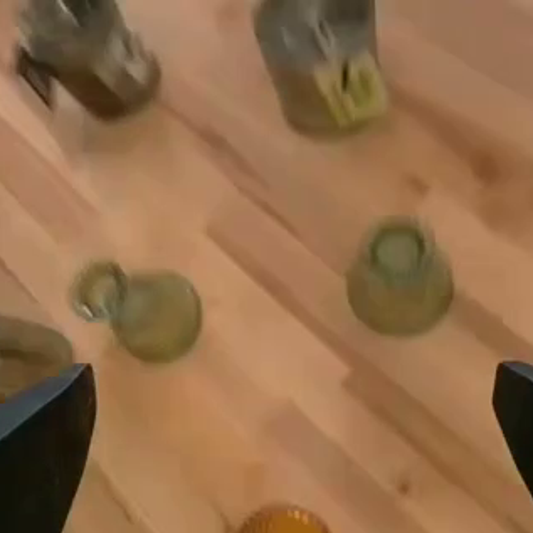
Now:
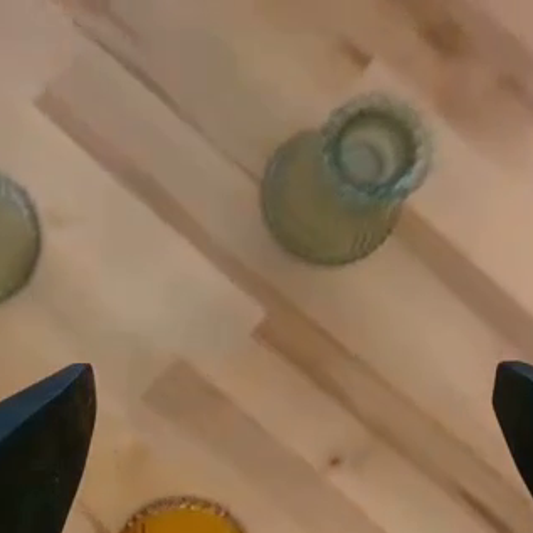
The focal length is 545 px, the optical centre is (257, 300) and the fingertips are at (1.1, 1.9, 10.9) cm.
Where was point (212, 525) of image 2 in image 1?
[306, 527]
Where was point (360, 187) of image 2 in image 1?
[397, 276]
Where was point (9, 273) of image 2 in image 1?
[179, 337]
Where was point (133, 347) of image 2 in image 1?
[257, 391]
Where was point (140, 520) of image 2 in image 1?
[256, 519]
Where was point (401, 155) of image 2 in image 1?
[418, 252]
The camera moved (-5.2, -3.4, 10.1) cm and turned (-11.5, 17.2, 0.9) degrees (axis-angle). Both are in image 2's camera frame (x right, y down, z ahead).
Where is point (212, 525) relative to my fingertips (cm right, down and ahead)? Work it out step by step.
In image 1: (306, 527)
Lens distortion: small
Corrected for the turn = (306, 527) rotated by (11.5, -17.2, -0.9) degrees = (145, 410)
Disparity in y = 410 − 525 = -115 px
Pixels from centre = 410 − 300 = 110 px
Depth = (focal length × move down − pixels from centre × move ahead) / disparity = (545 × (-3.4) − 110 × 10.1) / (-115) = (-1853 − 1111) / (-115) = -2964 / (-115) = 25.8 cm
Right of the camera = (x − centre x) × depth / focal length = (212 − 257) × 25.8 / 545 = -2.1 cm
Down from the camera = (y − centre y) × depth / focal length = (525 − 300) × 25.8 / 545 = 10.7 cm
Offset = (right, down, depth) − fingertips = (-2.1, 10.7, 25.8) − (1.1, 1.9, 10.9) = (-3.2, 8.8, 14.9) cm
Would the fingertips close on that exact spot? no
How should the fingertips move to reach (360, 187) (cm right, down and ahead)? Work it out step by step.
In image 1: (397, 276)
Lens distortion: small
Corrected for the turn = (397, 276) rotated by (11.5, -17.2, -0.9) degrees = (230, 165)
Disparity in x = 230 − 360 = -130 px
Pixels from centre = 230 − 257 = -27 px
Depth = (focal length × move right − pixels from centre × move ahead) / disparity = (545 × (-5.2) − (-27) × 10.1) / (-130) = (-2834 − (-272.7)) / (-130) = -2561.3 / (-130) = 19.7 cm
Right of the camera = (x − centre x) × depth / focal length = (360 − 257) × 19.7 / 545 = 3.7 cm
Down from the camera = (y − centre y) × depth / focal length = (187 − 300) × 19.7 / 545 = -4.1 cm
Offset = (right, down, depth) − fingertips = (3.7, -4.1, 19.7) − (1.1, 1.9, 10.9) = (2.6, -6.0, 8.8) cm
Would the fingertips close on that exact spot? no
